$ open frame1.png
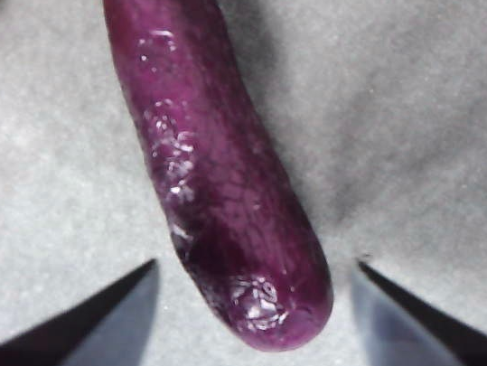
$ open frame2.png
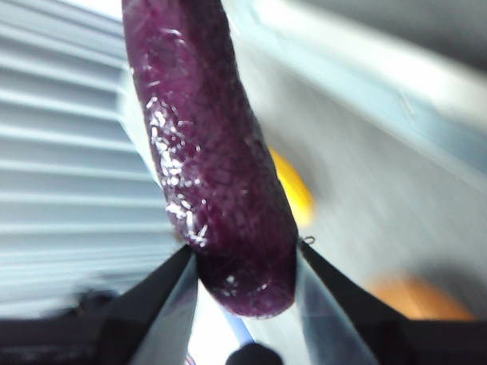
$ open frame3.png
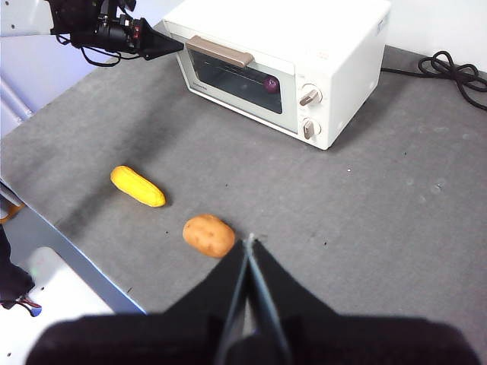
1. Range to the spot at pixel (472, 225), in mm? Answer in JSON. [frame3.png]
{"result_mm": 550}
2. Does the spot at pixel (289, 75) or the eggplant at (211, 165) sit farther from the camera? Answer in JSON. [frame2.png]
{"result": "spot at pixel (289, 75)"}
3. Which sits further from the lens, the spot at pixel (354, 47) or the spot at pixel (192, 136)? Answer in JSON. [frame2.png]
{"result": "spot at pixel (354, 47)"}
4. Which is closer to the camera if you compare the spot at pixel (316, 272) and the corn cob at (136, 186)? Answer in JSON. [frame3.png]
{"result": "spot at pixel (316, 272)"}
